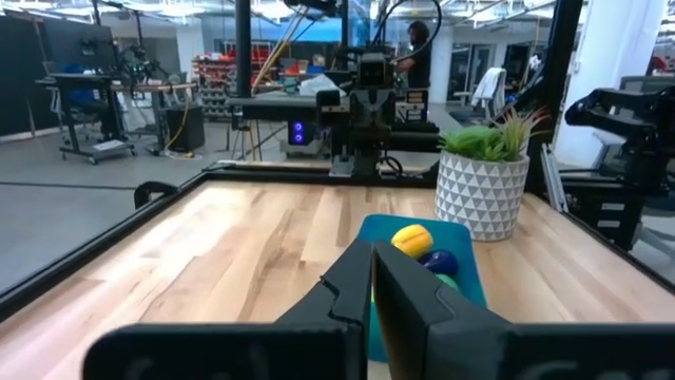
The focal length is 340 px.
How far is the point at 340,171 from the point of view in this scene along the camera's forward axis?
75.1cm

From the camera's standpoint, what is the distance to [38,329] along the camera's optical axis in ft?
1.11

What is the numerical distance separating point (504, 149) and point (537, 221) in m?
0.17

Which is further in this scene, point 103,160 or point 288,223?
point 103,160

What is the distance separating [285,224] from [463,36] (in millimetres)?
4175

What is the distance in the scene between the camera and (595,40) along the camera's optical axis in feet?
9.14

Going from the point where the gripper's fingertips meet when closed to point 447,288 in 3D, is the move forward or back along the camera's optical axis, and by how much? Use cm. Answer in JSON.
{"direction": "back", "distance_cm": 3.9}

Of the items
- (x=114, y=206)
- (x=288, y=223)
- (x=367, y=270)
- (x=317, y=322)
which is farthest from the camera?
(x=114, y=206)

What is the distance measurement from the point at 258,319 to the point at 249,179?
0.44m

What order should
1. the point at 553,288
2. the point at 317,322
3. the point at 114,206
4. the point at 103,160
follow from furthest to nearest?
the point at 103,160
the point at 114,206
the point at 553,288
the point at 317,322

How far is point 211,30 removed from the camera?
4.39 metres

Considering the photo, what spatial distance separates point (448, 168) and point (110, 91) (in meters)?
4.37

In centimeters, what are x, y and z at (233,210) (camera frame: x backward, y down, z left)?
(-60.1, 3.0, 18.8)

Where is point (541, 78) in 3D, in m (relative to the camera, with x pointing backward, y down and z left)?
(-0.705, -0.238, -0.419)

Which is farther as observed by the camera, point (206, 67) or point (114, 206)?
point (206, 67)

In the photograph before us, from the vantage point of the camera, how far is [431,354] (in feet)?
0.18

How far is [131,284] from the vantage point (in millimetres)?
409

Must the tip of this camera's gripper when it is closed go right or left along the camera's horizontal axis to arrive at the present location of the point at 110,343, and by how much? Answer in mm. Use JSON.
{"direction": "left", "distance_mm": 34}

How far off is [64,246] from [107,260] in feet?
6.61

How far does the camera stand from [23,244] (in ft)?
6.51

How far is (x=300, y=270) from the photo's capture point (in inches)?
17.16

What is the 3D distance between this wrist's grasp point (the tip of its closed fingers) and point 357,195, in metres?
0.56

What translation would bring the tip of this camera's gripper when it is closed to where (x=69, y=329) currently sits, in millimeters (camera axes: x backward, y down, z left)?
(-231, 118, 284)

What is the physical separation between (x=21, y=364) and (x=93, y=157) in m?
3.88

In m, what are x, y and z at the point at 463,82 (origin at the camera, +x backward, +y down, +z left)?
(-4.111, -1.333, -1.487)

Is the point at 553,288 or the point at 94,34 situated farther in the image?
the point at 94,34

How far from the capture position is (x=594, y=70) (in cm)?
282.7
